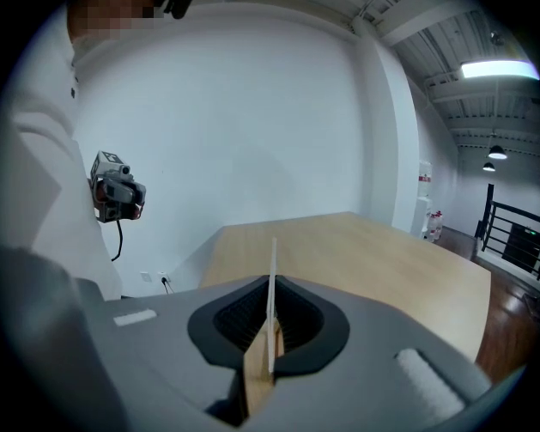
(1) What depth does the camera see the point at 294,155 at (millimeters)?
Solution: Approx. 808mm.
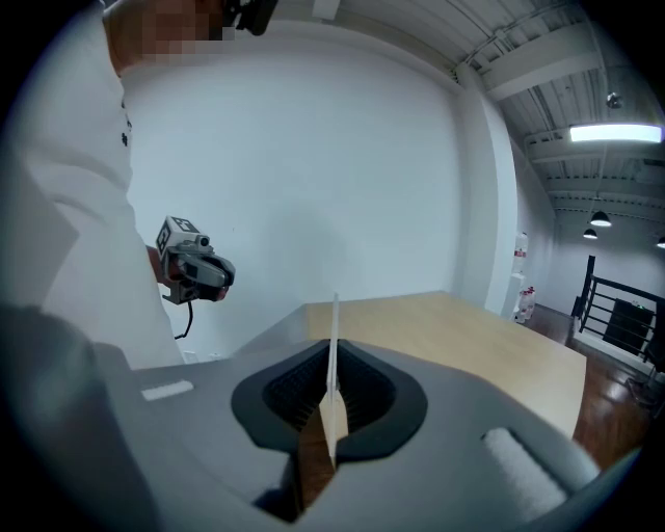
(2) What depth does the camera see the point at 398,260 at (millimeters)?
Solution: Approx. 931mm.
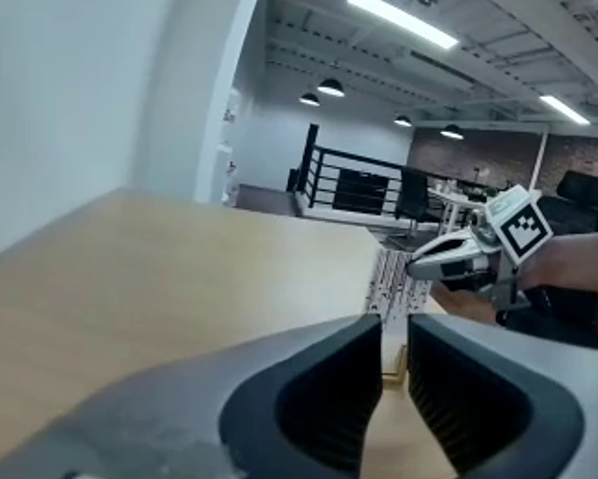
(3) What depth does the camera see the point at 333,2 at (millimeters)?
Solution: Approx. 2837mm.
